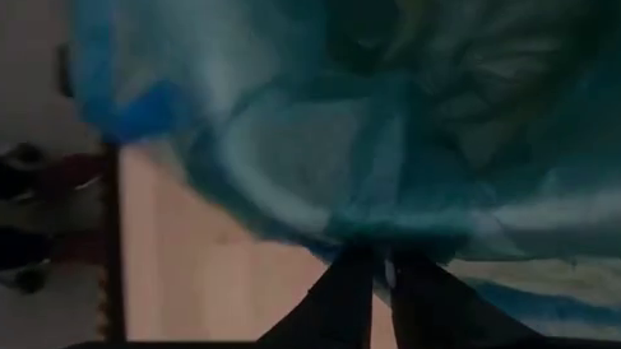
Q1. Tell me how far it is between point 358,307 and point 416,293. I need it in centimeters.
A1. 1.2 cm

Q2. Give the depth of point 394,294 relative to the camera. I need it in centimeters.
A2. 8.8 cm

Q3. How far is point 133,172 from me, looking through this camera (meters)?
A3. 0.456 m

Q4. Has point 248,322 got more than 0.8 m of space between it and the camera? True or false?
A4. false

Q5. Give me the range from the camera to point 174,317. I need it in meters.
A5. 0.397 m

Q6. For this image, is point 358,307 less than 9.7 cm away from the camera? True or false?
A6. true

